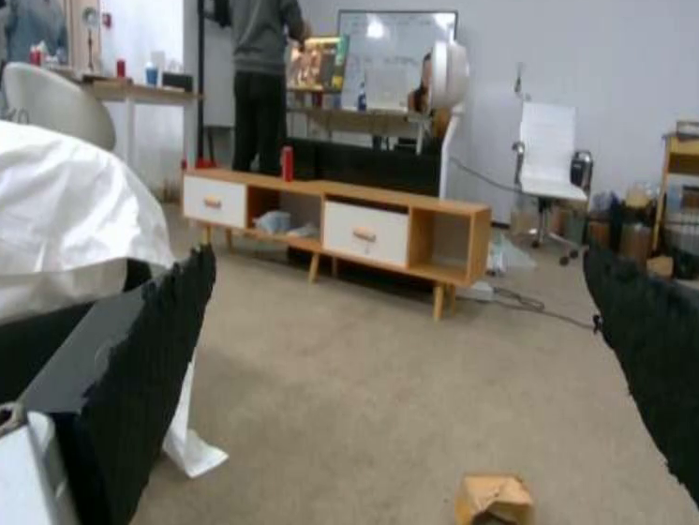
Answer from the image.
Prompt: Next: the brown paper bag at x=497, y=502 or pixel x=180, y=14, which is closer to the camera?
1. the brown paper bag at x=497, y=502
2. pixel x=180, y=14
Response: 1. the brown paper bag at x=497, y=502

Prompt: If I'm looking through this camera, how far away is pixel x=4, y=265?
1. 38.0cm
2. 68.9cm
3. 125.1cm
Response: 2. 68.9cm

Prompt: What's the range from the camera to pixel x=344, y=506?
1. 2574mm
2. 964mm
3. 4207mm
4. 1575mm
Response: 2. 964mm

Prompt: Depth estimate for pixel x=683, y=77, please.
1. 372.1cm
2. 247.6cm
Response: 1. 372.1cm

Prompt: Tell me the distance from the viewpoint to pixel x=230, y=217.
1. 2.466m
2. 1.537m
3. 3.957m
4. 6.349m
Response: 1. 2.466m

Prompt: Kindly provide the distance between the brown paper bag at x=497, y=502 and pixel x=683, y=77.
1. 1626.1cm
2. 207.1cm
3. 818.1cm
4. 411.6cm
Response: 4. 411.6cm

